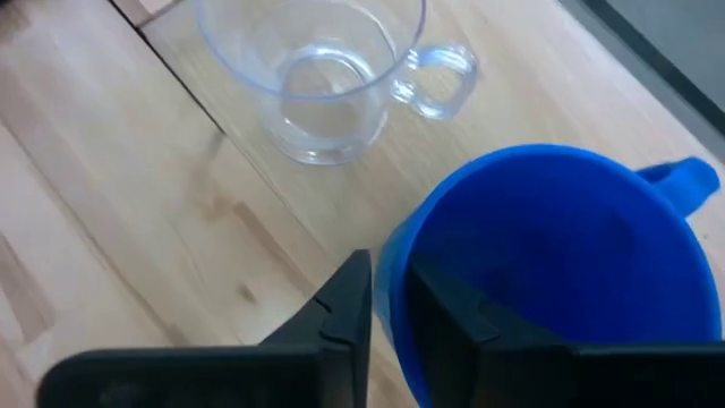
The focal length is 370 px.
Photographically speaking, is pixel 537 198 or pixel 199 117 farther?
pixel 199 117

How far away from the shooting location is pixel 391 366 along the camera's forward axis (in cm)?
31.3

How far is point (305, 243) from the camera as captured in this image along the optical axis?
1.076ft

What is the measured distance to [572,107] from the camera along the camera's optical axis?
0.667 feet

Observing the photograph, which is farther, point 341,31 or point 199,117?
point 199,117

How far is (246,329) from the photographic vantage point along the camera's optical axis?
0.313 meters

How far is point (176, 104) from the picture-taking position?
0.344 meters

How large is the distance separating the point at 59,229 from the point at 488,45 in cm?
37.1

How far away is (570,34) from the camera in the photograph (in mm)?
211

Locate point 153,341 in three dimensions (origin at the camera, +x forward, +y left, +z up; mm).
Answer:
(307, 175, -116)

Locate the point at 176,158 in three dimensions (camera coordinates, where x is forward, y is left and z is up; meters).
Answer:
(0.335, 0.170, 0.041)

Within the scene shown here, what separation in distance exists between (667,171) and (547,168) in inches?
1.61

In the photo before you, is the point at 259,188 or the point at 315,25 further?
the point at 259,188

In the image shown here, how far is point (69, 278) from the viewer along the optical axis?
1.023 ft

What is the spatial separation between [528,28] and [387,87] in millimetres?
90

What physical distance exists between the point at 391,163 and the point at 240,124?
0.267 feet

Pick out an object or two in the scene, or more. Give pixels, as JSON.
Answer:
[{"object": "clear cup", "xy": [323, 84]}]

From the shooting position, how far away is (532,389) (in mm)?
47
